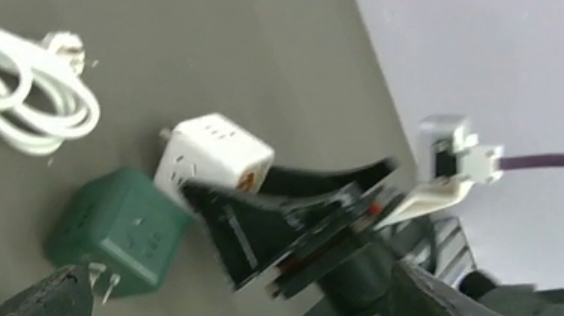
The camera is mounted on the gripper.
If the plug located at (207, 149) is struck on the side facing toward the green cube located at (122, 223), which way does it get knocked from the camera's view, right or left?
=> right
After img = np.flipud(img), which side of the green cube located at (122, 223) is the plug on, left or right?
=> right
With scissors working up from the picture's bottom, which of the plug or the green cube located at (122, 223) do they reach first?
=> the green cube
